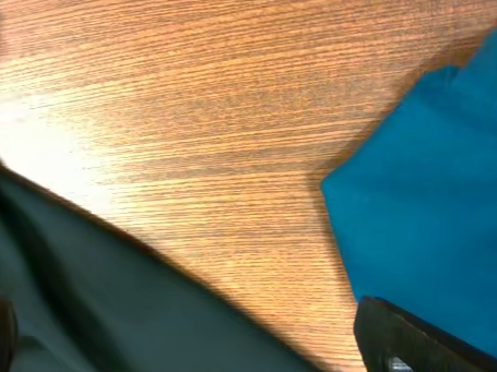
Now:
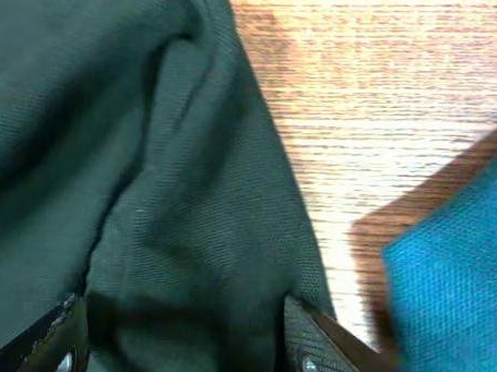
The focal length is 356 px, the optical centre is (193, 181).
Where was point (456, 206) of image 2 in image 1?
[350, 160]
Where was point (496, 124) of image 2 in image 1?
[373, 118]
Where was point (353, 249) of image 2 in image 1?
[309, 187]
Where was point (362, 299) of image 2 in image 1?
[316, 210]
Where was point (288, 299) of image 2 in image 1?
on the gripper
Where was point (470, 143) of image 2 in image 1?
[361, 128]
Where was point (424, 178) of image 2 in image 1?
[340, 148]
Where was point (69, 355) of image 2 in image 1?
on the gripper
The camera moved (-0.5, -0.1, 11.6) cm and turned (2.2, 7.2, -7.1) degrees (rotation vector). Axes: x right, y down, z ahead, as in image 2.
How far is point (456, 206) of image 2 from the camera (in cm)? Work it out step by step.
Same point in image 1: (350, 160)
Lens distortion: small
With the camera's turn undone = (350, 160) rotated by (-2.2, -7.2, 7.1) degrees = (300, 190)
Parallax in x = 300 − 456 = -156 px
Pixels from centre = 300 − 193 = 107 px
Depth = (focal length × move right − pixels from centre × move ahead) ÷ parallax = (356 × (-0.5) − 107 × 11.6) ÷ (-156) = (-178 − 1241.2) ÷ (-156) = -1419.2 ÷ (-156) = 9.1 cm
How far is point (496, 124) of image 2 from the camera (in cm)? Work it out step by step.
Same point in image 1: (373, 118)
Lens distortion: small
With the camera's turn undone = (373, 118) rotated by (-2.2, -7.2, 7.1) degrees = (324, 154)
Parallax in x = 324 − 496 = -172 px
Pixels from centre = 324 − 193 = 131 px
Depth = (focal length × move right − pixels from centre × move ahead) ÷ parallax = (356 × (-0.5) − 131 × 11.6) ÷ (-172) = (-178 − 1519.6) ÷ (-172) = -1697.6 ÷ (-172) = 9.9 cm
